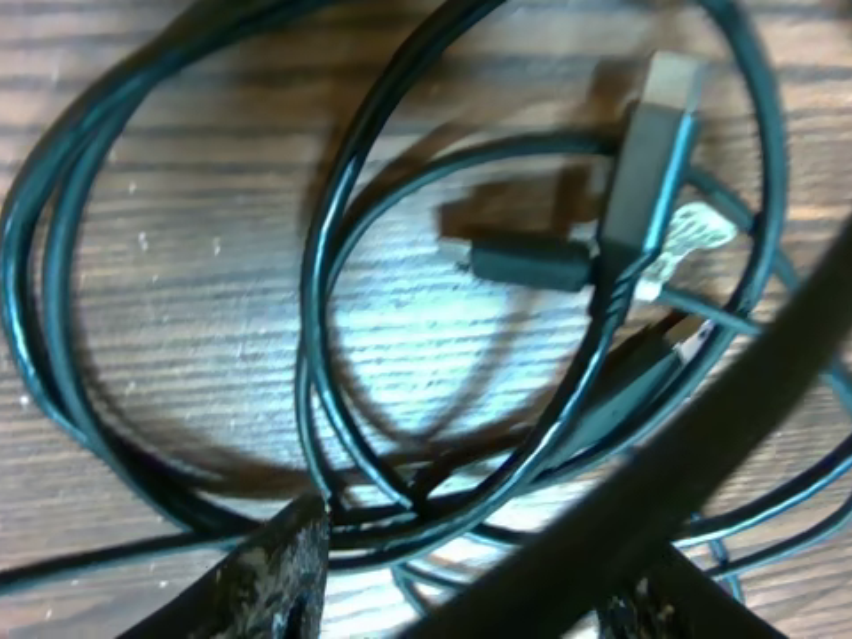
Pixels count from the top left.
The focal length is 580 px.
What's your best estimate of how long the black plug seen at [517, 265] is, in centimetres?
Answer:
It's 2.7cm long.
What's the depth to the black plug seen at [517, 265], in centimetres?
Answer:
Somewhere near 10.2cm.
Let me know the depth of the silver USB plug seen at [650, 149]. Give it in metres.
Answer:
Roughly 0.085m from the viewpoint.
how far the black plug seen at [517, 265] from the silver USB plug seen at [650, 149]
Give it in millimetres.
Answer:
About 29mm.
